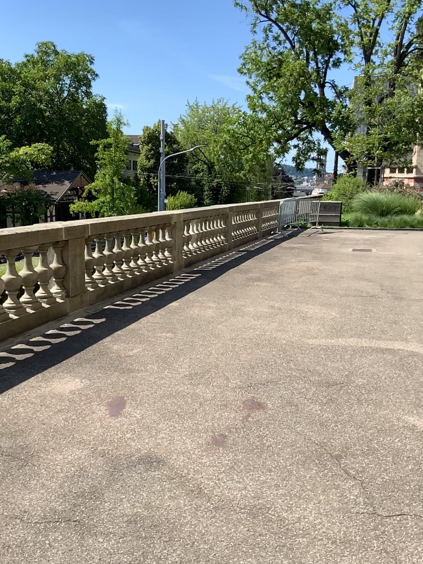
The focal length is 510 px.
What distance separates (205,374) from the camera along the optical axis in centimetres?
423

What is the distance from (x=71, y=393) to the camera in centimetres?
383

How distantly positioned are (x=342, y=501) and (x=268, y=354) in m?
2.24

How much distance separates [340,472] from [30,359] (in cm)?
296

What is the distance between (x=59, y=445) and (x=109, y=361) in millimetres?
1521

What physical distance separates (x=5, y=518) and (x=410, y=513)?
1.87 m

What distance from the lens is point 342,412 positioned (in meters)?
3.47

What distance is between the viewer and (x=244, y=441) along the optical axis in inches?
121

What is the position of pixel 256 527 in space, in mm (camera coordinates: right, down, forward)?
(198, 1091, 2301)

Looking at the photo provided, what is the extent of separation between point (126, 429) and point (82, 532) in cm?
96

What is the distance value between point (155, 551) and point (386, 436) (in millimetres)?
1628

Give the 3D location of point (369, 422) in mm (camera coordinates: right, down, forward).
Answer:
(1015, 902, 3321)

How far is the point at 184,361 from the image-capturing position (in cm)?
454

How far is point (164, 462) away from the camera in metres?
2.84

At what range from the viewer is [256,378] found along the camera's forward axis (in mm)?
4105

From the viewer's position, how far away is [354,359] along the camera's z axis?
4454 mm

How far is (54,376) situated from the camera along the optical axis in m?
4.20

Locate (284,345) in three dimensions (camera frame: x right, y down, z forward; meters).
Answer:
(0.70, 0.61, 4.93)
